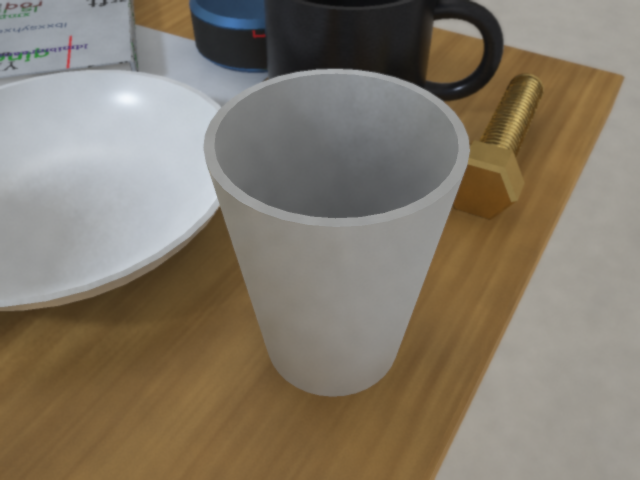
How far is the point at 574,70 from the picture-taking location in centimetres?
37.9

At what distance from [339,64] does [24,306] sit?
170mm

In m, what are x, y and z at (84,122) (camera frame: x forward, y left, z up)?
(0.314, 0.124, 0.062)

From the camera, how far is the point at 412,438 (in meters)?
0.205

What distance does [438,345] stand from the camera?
23.2 centimetres

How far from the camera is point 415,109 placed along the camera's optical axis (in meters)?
0.185

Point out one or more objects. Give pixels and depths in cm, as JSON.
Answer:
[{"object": "bowl", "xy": [97, 181], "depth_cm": 29.5}]

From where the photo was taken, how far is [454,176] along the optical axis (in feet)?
0.504

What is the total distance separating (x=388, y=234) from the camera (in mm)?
146

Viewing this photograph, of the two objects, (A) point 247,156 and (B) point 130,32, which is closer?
(A) point 247,156

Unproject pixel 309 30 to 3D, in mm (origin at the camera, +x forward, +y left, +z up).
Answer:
(273, 5, 96)

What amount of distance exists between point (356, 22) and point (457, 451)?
102.7 cm

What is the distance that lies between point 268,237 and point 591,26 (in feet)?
8.575

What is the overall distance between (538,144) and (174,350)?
220 millimetres

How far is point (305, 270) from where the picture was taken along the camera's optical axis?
15.6 cm

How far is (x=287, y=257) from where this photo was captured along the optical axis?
0.506ft

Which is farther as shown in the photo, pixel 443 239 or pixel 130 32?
pixel 130 32

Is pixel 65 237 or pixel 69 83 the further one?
pixel 69 83
